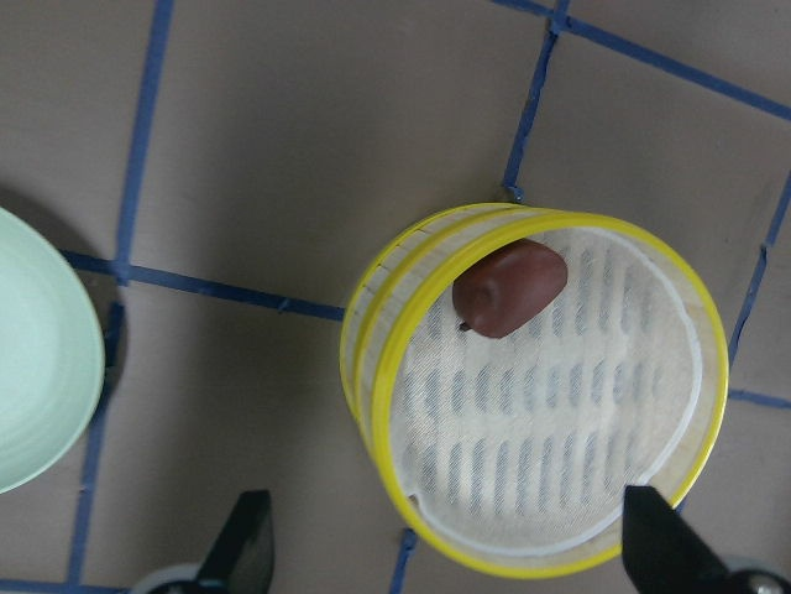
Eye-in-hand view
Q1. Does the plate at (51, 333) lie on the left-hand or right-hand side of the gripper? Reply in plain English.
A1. Horizontally, the plate at (51, 333) is offset from the gripper to the left.

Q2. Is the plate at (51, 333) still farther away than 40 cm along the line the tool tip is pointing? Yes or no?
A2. no

